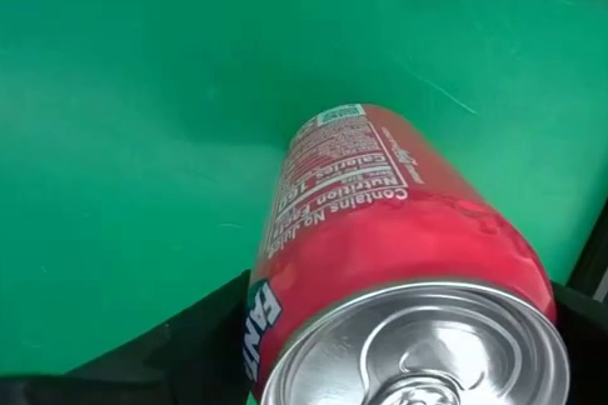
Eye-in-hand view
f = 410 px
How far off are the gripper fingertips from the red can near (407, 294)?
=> 4.5 cm.
